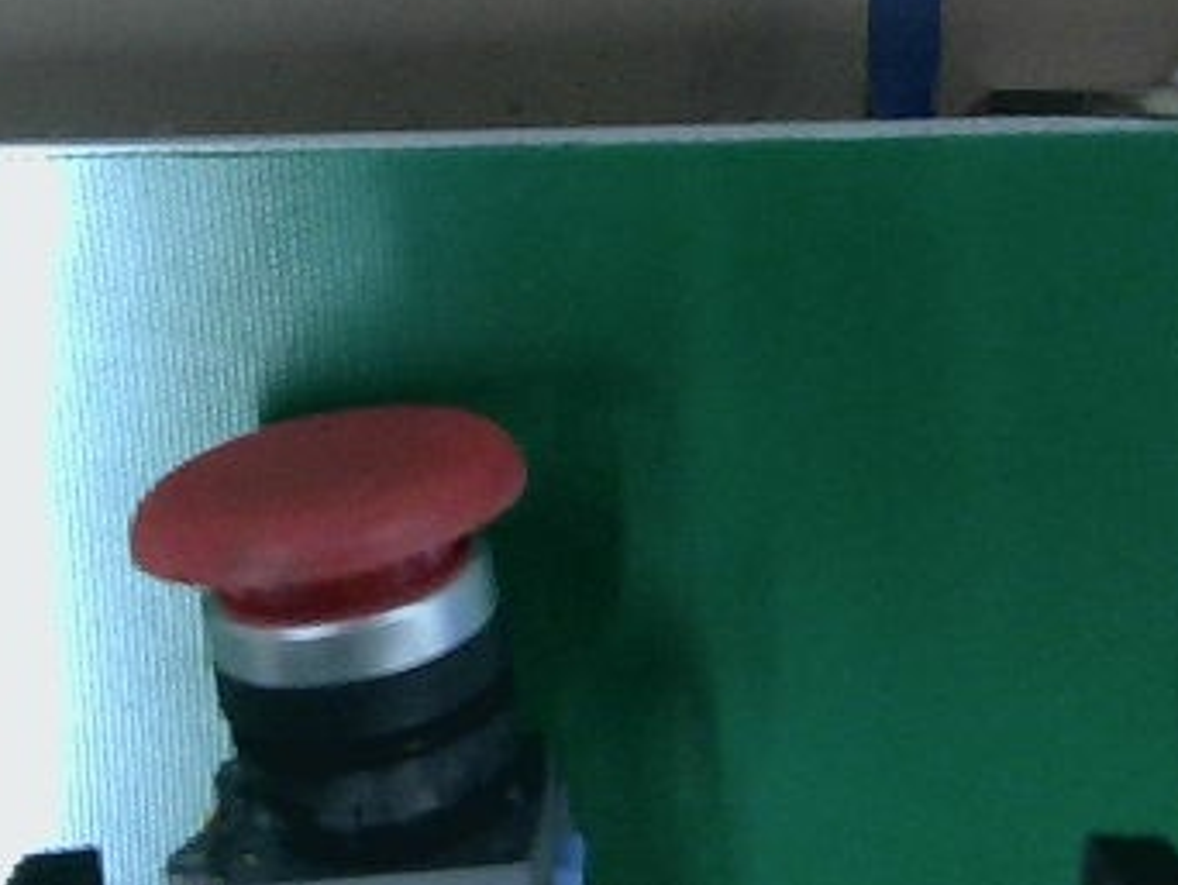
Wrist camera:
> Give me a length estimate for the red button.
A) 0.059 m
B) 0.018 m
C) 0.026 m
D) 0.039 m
D) 0.039 m
